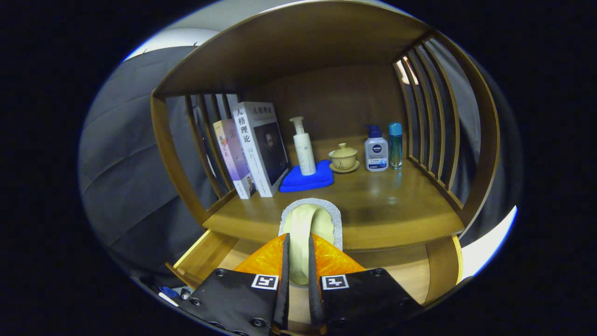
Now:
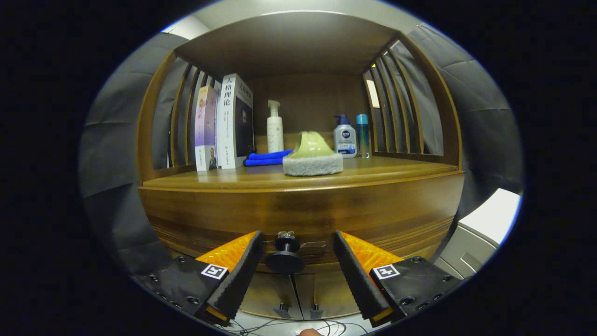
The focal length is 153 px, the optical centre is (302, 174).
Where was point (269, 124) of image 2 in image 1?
[297, 143]
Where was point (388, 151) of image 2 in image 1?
[421, 164]
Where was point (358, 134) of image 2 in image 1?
[390, 146]
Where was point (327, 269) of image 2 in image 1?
hidden
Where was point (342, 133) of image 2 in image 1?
[372, 148]
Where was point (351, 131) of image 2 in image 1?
[383, 144]
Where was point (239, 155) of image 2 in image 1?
[273, 182]
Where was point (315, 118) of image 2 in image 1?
[344, 120]
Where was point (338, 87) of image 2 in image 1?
[366, 80]
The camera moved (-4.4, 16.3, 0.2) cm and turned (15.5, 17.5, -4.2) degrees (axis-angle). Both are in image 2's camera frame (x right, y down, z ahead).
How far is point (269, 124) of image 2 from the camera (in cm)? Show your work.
Same point in image 1: (297, 143)
Lens distortion: too large to triangulate
Estimated depth ≈ 38.6 cm
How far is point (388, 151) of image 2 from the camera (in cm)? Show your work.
Same point in image 1: (421, 164)
Lens distortion: too large to triangulate
Estimated depth ≈ 39.3 cm
